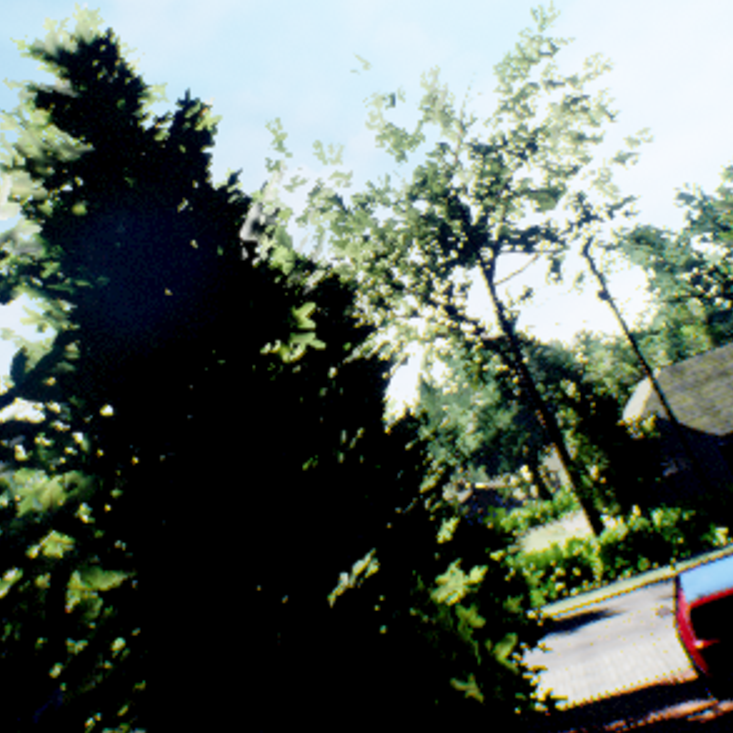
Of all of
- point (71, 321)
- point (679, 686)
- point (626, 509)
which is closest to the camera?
point (71, 321)

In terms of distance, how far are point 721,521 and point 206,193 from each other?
3082 centimetres

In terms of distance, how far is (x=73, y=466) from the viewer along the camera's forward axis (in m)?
8.26

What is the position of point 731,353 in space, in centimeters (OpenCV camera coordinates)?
(2022, -123, 4875)

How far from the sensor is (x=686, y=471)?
4343 cm

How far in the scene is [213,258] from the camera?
832 centimetres

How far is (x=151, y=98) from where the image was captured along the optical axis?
1026 centimetres

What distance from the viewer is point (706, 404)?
152ft

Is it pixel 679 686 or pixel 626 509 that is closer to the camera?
pixel 679 686

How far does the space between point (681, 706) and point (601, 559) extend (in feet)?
74.8

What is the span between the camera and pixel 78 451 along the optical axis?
878 cm

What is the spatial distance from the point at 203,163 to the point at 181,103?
0.99 metres

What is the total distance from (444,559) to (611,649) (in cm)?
673

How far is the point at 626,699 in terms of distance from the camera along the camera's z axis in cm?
1669

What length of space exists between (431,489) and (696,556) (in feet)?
57.5

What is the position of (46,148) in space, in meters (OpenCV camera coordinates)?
(-3.72, -2.51, 8.60)

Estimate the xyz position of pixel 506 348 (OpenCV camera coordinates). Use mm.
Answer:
(6654, -1191, 41205)

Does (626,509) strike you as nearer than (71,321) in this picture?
No

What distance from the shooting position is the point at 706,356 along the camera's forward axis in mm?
49371

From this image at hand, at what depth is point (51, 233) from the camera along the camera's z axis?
929 cm

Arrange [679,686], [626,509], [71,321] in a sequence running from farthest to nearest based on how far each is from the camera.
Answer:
[626,509] > [679,686] > [71,321]

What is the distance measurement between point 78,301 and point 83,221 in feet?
5.18
